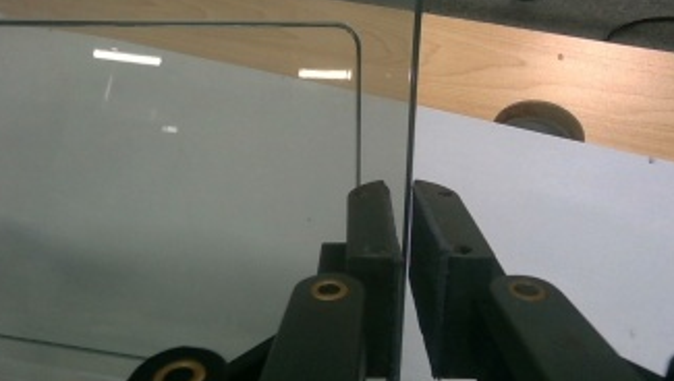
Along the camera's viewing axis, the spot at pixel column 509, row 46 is 289mm out.
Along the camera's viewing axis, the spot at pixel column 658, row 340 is 168mm out.
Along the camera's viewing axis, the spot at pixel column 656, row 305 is 174mm out.
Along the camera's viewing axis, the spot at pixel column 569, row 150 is 218mm out.
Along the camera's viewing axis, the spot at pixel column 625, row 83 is 260mm out.
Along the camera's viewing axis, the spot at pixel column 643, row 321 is 172mm out.
